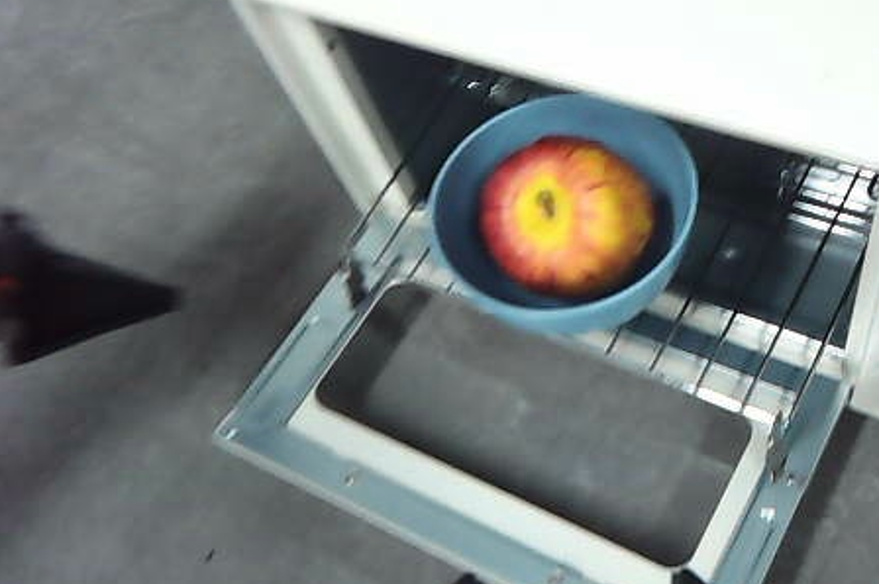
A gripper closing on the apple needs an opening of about 7.4 cm.
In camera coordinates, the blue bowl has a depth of 37.6 cm.
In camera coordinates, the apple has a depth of 36.6 cm.
